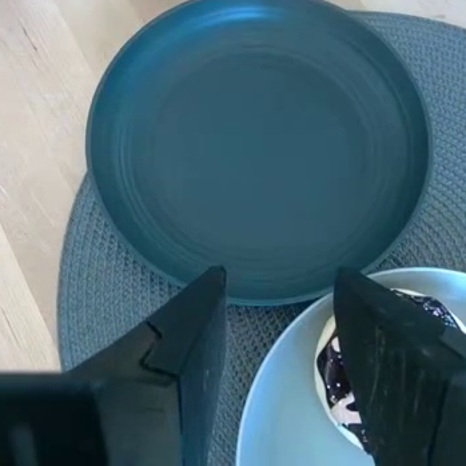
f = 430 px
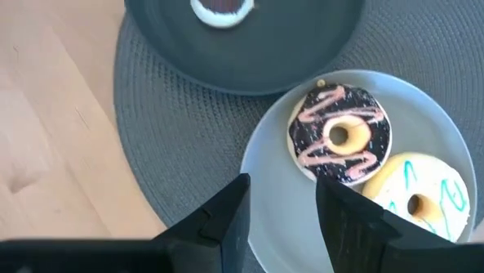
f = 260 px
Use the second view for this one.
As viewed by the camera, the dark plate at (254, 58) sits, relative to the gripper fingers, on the left.
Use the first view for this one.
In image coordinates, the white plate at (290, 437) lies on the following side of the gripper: right.
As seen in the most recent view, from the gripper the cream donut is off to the right.
